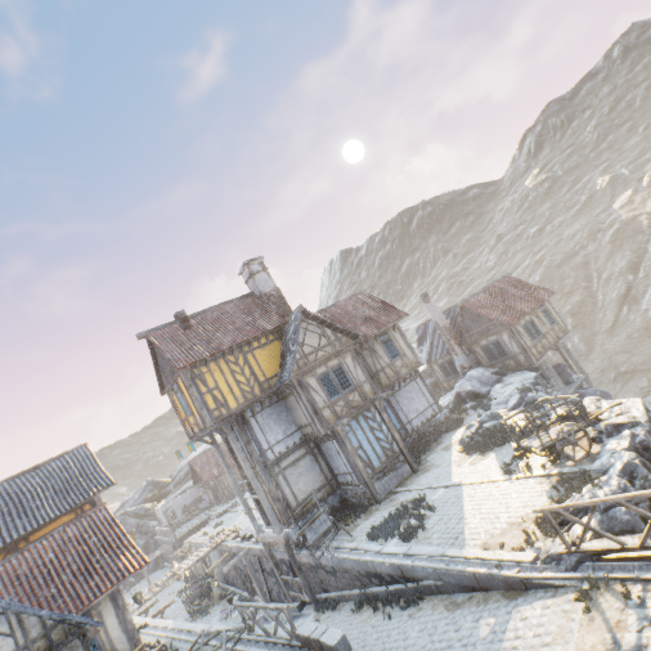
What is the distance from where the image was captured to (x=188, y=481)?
62479 millimetres

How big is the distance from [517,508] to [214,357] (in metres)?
14.2

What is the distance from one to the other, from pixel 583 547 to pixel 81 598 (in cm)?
1696

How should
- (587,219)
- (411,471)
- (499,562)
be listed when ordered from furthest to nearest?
1. (587,219)
2. (411,471)
3. (499,562)

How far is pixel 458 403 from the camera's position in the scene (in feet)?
92.8

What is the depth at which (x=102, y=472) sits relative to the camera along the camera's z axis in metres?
23.1

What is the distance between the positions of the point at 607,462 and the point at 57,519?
23.8 meters

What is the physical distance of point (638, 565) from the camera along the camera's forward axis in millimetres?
8370

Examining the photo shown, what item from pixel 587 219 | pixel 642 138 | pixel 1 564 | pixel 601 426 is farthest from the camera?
pixel 642 138

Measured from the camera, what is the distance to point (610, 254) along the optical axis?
56667mm

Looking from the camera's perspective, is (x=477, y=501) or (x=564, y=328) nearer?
(x=477, y=501)

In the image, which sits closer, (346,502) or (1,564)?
(1,564)

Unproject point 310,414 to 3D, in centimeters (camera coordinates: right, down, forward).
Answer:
(-78, 433, 2036)

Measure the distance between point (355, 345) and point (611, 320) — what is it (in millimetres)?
40025

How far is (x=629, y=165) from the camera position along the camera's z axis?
72.0 metres

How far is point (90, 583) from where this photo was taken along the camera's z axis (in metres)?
16.3

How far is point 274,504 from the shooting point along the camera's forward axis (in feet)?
70.4

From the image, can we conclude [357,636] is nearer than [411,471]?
Yes

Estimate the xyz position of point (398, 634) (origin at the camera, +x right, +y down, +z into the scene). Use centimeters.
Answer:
(200, 867, 1223)

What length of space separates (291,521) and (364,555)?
455 cm

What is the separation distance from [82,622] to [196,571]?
30.4 metres

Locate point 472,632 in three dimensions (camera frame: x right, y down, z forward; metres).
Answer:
(3.33, 6.98, 10.00)

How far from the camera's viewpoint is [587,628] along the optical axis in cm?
780
